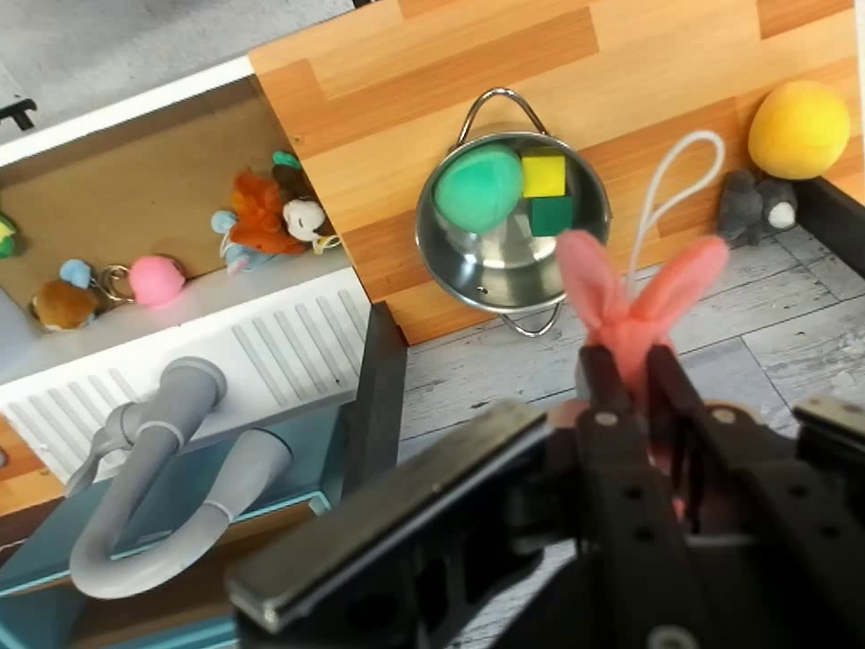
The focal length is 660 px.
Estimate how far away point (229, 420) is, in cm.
55.3
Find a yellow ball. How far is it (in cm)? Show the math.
Location: (802, 124)
Endpoints: (755, 115), (845, 146)
Apparent span = √((845 - 755)² + (146 - 115)²) = 95 px
Real span ≈ 6.5 cm
Depth = focal length × real span / apparent span = 660 × 6.5 / 95 = 45.2 cm
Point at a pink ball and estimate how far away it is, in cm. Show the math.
Location: (157, 280)
Endpoints: (148, 256), (164, 303)
Apparent span = √((164 - 148)² + (303 - 256)²) = 50 px
Real span ≈ 4.1 cm
Depth = focal length × real span / apparent span = 660 × 4.1 / 50 = 54.1 cm
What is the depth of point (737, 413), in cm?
13.5
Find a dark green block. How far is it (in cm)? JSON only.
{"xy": [553, 208], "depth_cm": 47.4}
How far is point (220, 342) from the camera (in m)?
0.52
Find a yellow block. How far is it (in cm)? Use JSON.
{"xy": [545, 174], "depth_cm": 45.9}
